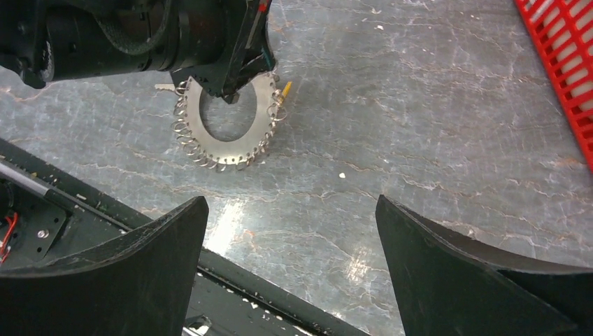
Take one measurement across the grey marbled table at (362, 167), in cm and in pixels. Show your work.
True size ≈ 65.3 cm
Endpoints: (59, 167), (586, 167)
Size in the image = 586 - 59 = 527 px
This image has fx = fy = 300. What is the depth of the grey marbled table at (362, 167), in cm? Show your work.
Distance = focal length * true size / size in the image = 300 * 65.3 / 527 = 37.2 cm
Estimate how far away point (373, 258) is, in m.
0.34
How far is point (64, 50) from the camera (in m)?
0.14
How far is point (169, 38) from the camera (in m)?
0.18
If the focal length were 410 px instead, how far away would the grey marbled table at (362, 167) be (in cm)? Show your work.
Distance = focal length * true size / size in the image = 410 * 65.3 / 527 = 50.8 cm
